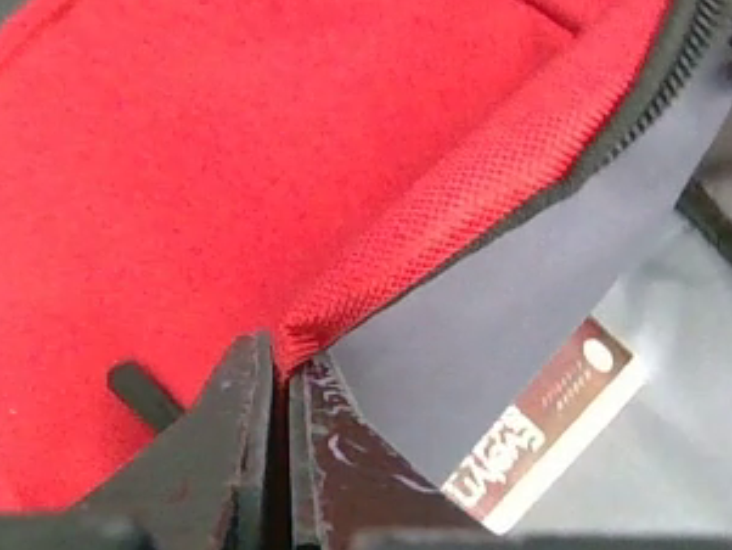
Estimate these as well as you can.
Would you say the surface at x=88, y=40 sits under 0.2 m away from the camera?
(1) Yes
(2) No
2
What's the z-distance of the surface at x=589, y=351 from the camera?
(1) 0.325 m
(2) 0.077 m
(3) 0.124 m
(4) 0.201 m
1
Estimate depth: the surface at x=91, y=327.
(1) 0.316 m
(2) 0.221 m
1
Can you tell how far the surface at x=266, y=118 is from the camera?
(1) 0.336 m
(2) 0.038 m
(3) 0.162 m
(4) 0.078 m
1
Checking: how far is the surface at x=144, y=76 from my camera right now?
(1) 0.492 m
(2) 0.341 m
2
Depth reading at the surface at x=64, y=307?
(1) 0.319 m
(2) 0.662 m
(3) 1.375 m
1
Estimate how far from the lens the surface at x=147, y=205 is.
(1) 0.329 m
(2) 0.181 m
1
